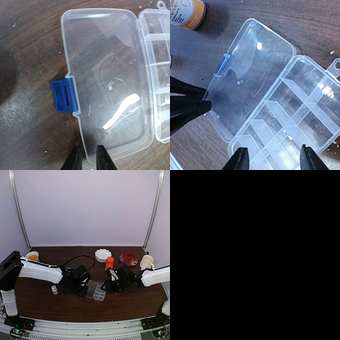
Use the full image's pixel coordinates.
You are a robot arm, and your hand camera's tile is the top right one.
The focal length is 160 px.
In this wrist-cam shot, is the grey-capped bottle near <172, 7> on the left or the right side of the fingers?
left
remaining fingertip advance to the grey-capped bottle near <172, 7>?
13.2cm
